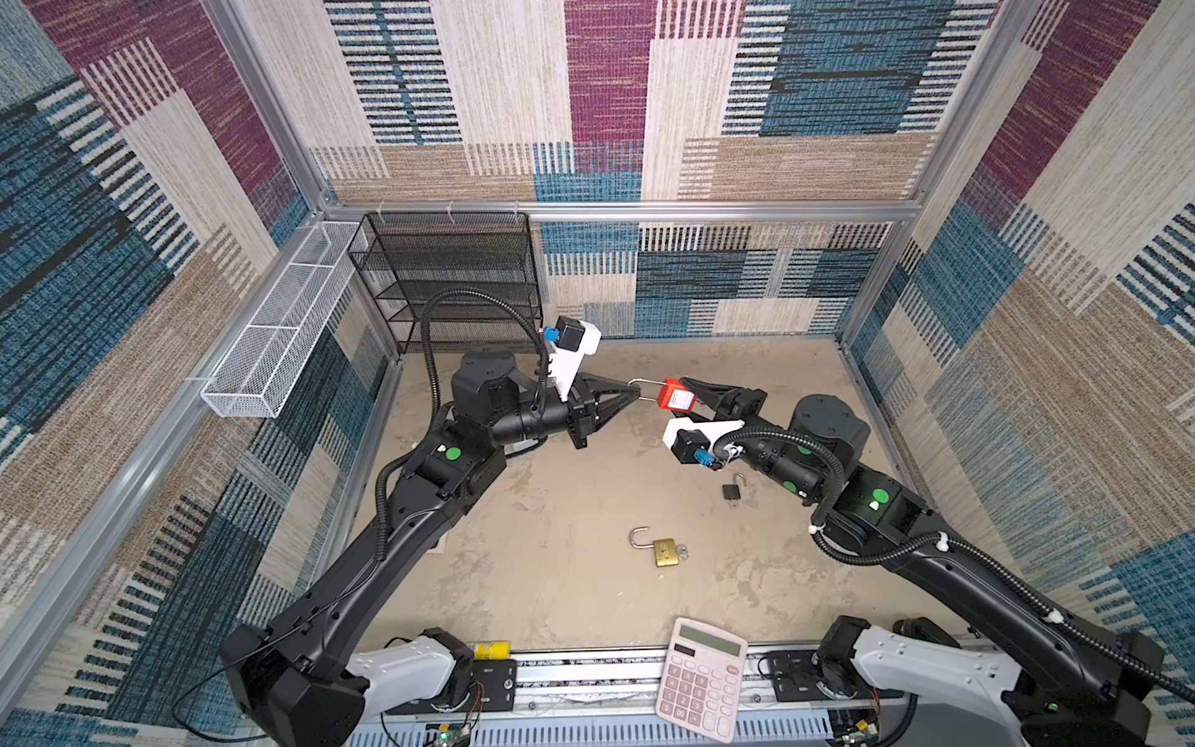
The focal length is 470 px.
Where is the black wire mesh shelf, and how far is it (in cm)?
(409, 258), 106.2 cm
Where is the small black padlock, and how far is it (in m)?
(728, 491), 0.967 m
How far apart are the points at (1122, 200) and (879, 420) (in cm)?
62.5
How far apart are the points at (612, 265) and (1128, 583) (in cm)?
98.6
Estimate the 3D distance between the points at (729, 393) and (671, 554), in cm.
42.0
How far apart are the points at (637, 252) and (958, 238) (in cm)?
62.3
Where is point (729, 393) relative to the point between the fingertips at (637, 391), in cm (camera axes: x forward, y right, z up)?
-4.4, 10.7, -0.3
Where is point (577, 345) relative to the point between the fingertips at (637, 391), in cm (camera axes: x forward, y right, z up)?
-7.3, -7.4, 5.3
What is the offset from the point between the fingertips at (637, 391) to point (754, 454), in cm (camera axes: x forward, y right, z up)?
-6.8, 13.0, -7.3
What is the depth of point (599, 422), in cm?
59.2
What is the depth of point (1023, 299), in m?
0.747
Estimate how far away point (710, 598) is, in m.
0.832
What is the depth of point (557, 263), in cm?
110.5
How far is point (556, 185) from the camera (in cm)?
95.5
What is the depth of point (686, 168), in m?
0.933
